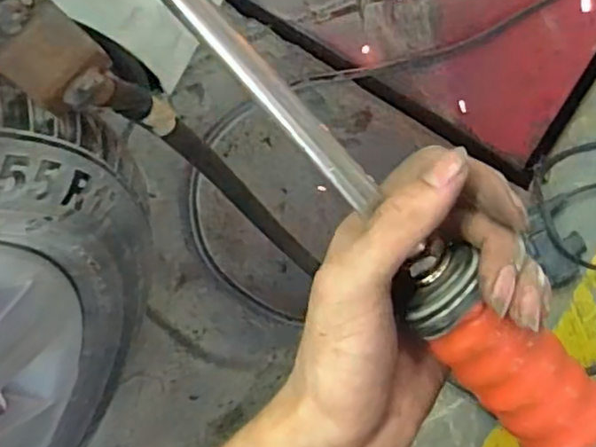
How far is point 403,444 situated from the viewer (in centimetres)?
29.4

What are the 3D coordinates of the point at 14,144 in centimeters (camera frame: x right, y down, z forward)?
(-15.0, -4.3, 39.1)

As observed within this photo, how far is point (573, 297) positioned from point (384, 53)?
371 millimetres

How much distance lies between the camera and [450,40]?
797 millimetres

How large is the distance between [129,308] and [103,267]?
0.09 metres

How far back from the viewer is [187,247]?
80.4 cm

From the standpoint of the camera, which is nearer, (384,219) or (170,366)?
(384,219)

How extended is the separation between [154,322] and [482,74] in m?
0.48

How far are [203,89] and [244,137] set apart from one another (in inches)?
3.14

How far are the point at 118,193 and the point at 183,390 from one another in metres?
0.34

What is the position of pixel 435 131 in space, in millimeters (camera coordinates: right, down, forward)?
(169, -111, 783)

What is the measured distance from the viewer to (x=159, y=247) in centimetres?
79.9

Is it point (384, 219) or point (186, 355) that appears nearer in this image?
point (384, 219)

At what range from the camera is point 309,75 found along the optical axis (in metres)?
0.81

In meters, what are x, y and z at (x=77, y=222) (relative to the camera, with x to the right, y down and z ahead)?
(-0.145, 0.000, 0.478)

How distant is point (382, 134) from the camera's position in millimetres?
793

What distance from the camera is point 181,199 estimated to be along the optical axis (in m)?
0.81

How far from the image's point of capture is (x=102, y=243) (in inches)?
20.64

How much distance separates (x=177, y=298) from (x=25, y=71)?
483 mm

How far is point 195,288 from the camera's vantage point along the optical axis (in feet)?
2.61
